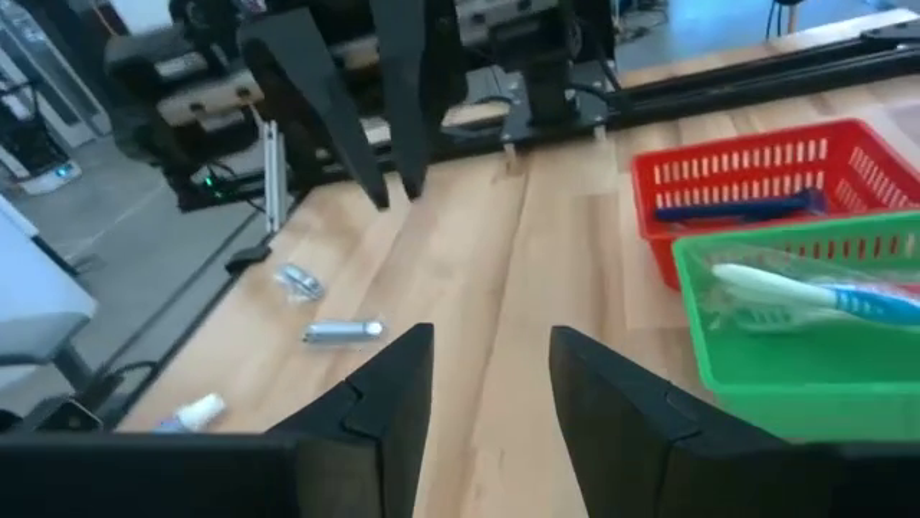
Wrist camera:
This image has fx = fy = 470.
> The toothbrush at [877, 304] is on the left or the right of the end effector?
right
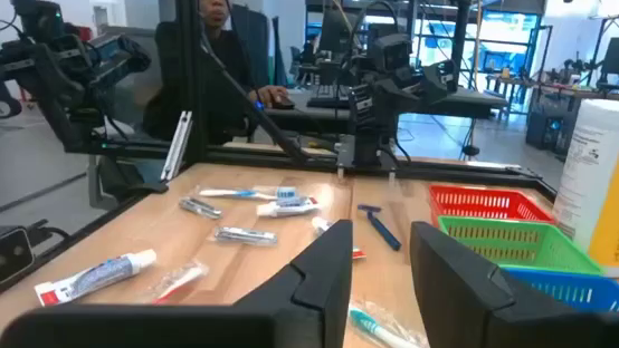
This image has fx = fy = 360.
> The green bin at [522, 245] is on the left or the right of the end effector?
right
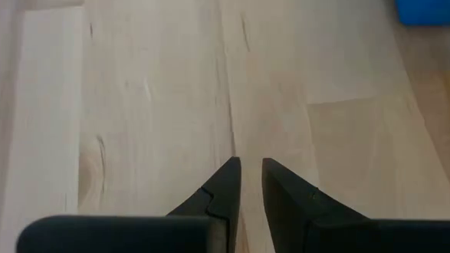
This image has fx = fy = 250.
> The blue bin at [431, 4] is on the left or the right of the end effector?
right
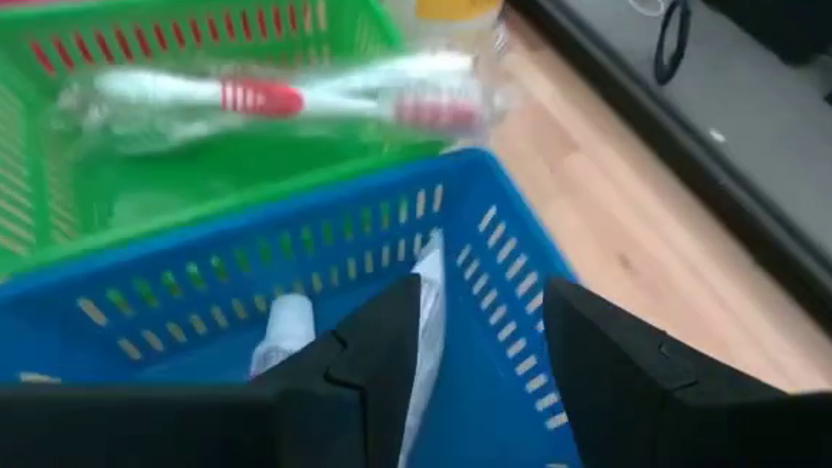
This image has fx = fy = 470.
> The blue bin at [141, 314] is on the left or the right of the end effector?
left
